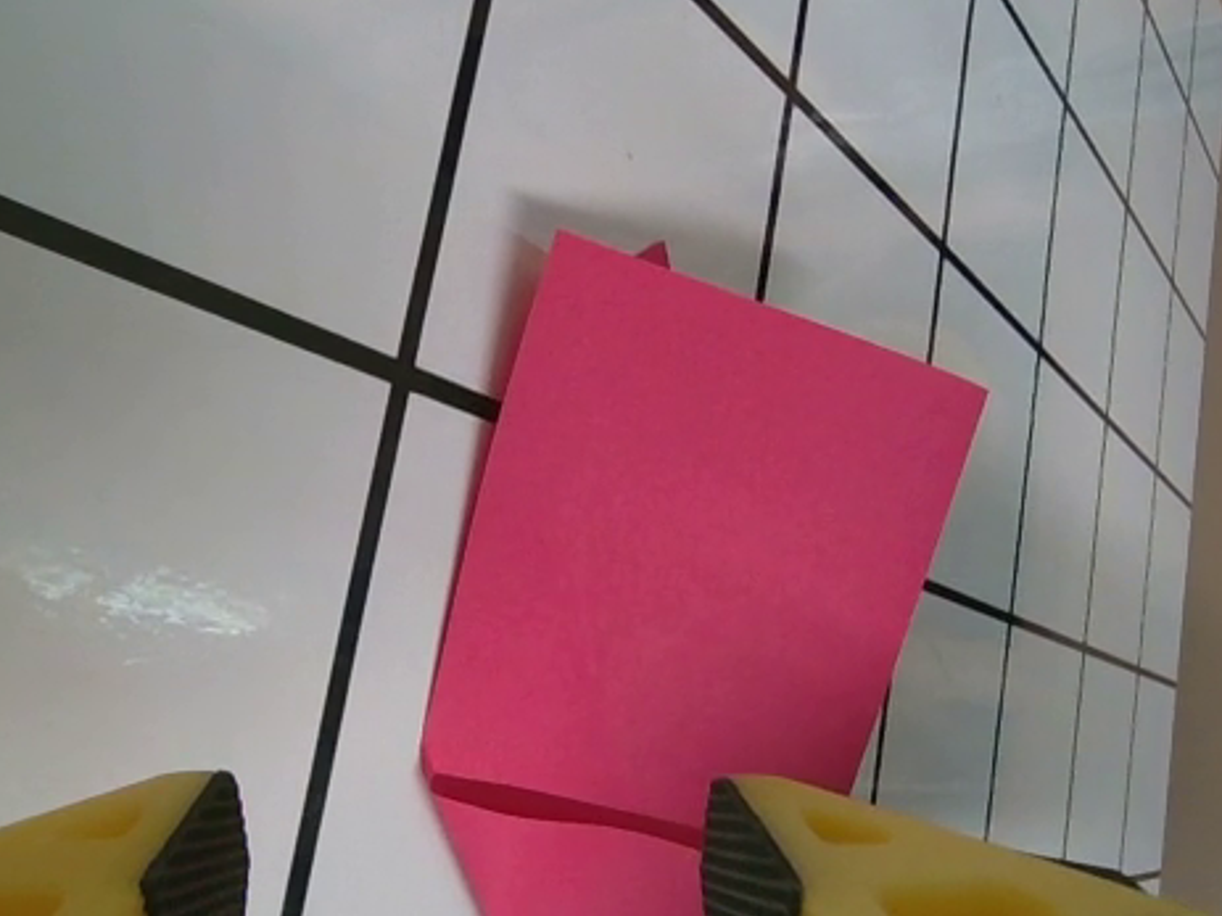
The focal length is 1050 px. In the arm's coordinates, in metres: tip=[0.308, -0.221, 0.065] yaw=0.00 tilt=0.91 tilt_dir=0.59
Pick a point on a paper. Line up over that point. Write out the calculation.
Paper: pixel (719, 476)
Spot straight below the gripper: (148, 707)
Error right in the image ≈ 0.100 m
Error up in the image ≈ 0.027 m
Image right, in the arm's axes = (cos(yaw), sin(yaw)) = (cos(0.00), sin(0.00)) = (1.000, 0.000)
Image up, in the arm's axes = (-sin(yaw), cos(yaw)) = (0.000, 1.000)
Move = error right × image right + error up × image up = 0.100 × (1.000, 0.000) + 0.027 × (0.000, 1.000) = (0.100, 0.027) m
Goal = tip + move = (0.308, -0.221) + (0.100, 0.027) = (0.408, -0.194) m
Length of the move = √(0.100² + 0.027²) = 0.104 m
Already lined up (within 0.02 m)? 0.104 ≥ 0.02, so no
